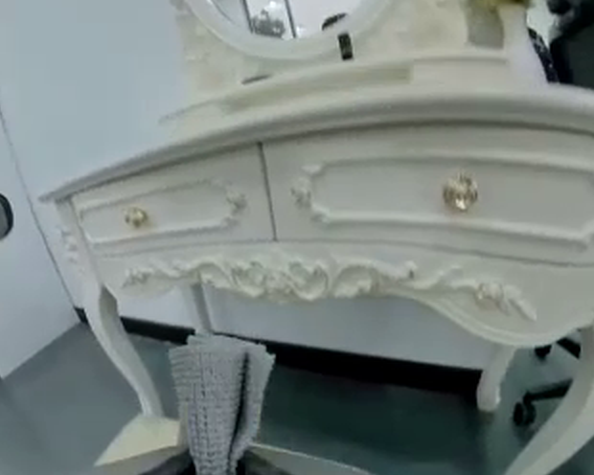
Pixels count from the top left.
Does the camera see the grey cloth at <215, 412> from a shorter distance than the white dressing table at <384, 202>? Yes
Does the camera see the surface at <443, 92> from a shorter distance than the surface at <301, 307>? Yes
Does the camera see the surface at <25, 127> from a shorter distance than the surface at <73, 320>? Yes
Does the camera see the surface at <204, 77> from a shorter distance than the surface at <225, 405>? No
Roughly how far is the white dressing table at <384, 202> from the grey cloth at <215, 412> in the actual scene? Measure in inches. About 11.0 inches
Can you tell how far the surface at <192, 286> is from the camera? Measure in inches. About 34.5 inches
